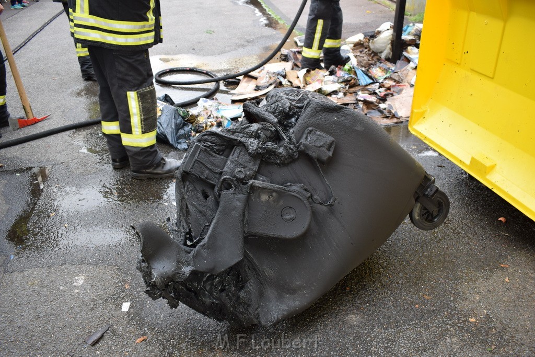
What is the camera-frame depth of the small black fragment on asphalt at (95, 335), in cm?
191.4
